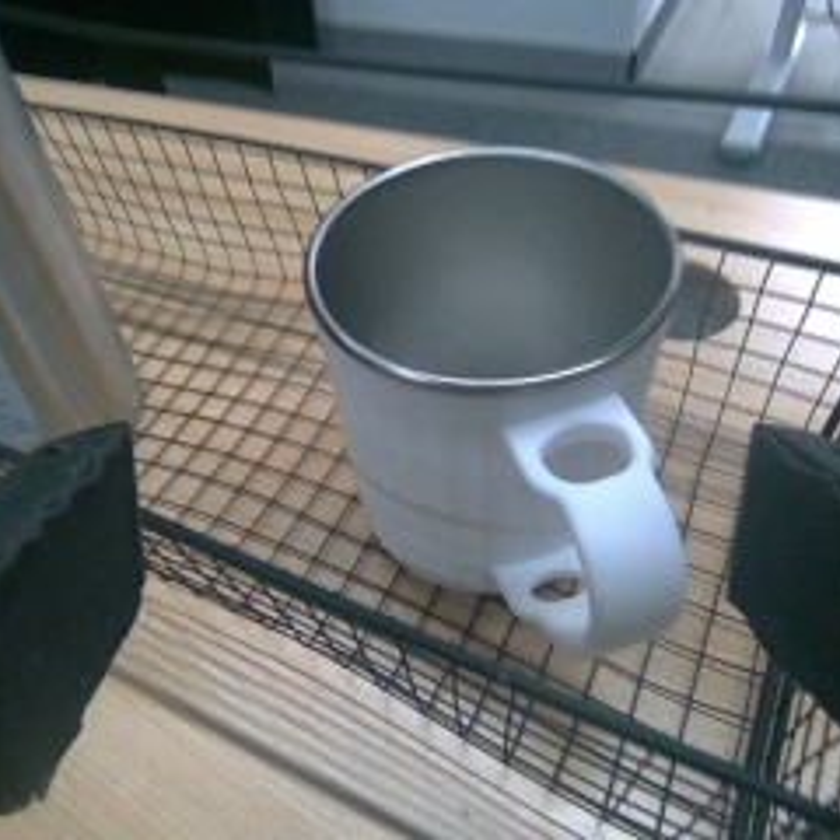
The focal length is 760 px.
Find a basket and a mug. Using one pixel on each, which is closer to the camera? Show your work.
Basket: at (694, 708), depth ≈ 20.4 cm
Mug: at (491, 267), depth ≈ 22.5 cm
Compare the depths: 20.4 < 22.5
Closer to the camera: basket
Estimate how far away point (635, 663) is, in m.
0.213
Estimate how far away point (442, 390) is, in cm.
15.3
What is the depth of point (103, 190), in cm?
41.3
